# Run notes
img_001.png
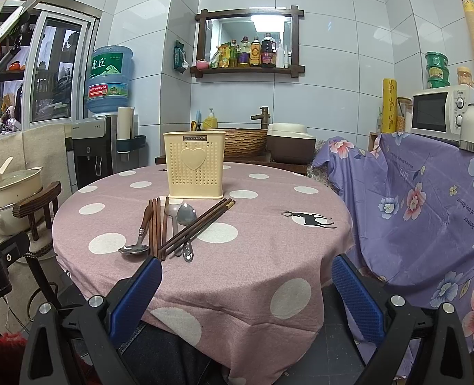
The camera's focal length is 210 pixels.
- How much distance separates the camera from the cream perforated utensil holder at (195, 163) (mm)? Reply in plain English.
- The depth of the cream perforated utensil holder at (195, 163) is 471 mm.
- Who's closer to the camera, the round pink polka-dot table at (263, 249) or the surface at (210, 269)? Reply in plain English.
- Measured from the camera, the closer of the round pink polka-dot table at (263, 249) and the surface at (210, 269) is the surface at (210, 269).
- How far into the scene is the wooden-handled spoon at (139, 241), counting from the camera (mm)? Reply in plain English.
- From where the picture was taken, the wooden-handled spoon at (139, 241) is about 304 mm away.
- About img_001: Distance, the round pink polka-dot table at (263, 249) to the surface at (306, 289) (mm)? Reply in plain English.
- In the real scene, the round pink polka-dot table at (263, 249) and the surface at (306, 289) are separated by 87 mm, point to point.
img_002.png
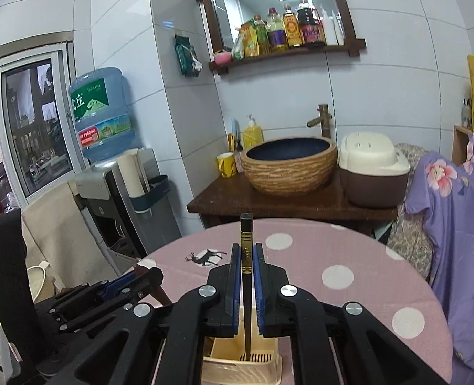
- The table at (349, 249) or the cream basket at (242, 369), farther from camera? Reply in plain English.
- Looking at the table at (349, 249) and the cream basket at (242, 369), the one further back is the table.
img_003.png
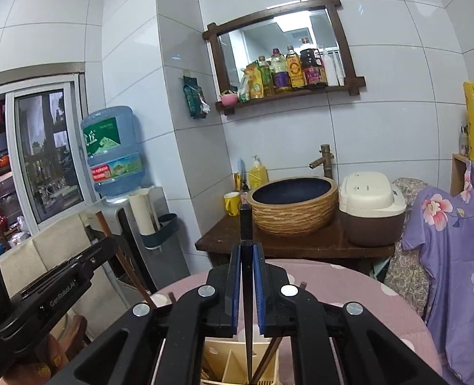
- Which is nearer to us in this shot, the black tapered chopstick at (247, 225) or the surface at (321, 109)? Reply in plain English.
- Comparing the black tapered chopstick at (247, 225) with the surface at (321, 109), the nearer to the camera is the black tapered chopstick at (247, 225).
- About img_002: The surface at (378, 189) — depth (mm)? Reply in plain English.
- The surface at (378, 189) lies at roughly 498 mm from the camera.
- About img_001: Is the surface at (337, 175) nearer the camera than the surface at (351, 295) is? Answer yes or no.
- no
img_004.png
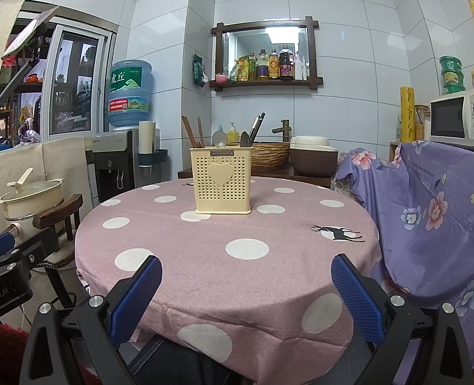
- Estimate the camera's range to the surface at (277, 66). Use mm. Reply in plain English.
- The distance from the camera to the surface at (277, 66) is 1175 mm.
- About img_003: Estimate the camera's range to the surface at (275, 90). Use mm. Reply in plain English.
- The image puts the surface at (275, 90) at a depth of 915 mm.
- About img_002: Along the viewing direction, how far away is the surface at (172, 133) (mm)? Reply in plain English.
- The depth of the surface at (172, 133) is 808 mm.
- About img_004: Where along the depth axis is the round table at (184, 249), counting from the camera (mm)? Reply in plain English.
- The camera depth at the round table at (184, 249) is 340 mm.
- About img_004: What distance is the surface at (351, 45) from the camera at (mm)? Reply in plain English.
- The surface at (351, 45) appears at a camera distance of 1045 mm.
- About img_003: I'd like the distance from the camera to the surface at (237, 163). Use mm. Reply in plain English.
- Judging by eye, the surface at (237, 163) is 1204 mm from the camera.
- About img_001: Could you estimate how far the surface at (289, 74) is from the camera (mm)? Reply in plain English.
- Measured from the camera, the surface at (289, 74) is 1220 mm away.
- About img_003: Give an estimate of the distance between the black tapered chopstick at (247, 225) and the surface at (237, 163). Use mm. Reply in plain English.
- Between the black tapered chopstick at (247, 225) and the surface at (237, 163), the distance is 1099 mm.
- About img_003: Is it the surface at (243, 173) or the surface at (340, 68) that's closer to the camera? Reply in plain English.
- Between the surface at (243, 173) and the surface at (340, 68), the one that comes first in depth is the surface at (340, 68).
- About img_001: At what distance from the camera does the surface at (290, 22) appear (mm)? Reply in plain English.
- The camera is separated from the surface at (290, 22) by 1072 mm.
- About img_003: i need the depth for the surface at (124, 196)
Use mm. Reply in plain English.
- Measured from the camera, the surface at (124, 196) is 827 mm away.
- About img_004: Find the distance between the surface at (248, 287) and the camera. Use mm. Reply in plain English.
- Relative to the camera, the surface at (248, 287) sits at a depth of 246 mm.
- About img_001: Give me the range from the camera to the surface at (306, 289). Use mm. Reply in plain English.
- The z-distance from the camera to the surface at (306, 289) is 266 mm.
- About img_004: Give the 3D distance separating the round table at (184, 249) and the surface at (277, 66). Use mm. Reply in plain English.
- The real-world distance between the round table at (184, 249) and the surface at (277, 66) is approximately 1285 mm.
